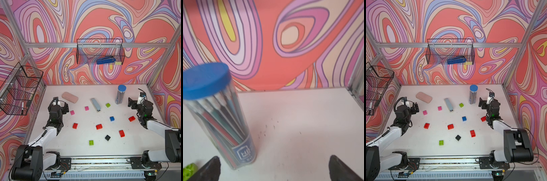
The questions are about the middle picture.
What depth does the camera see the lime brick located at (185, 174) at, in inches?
9.1

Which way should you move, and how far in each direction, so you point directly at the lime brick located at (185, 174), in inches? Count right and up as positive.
[-7.4, -5.8]

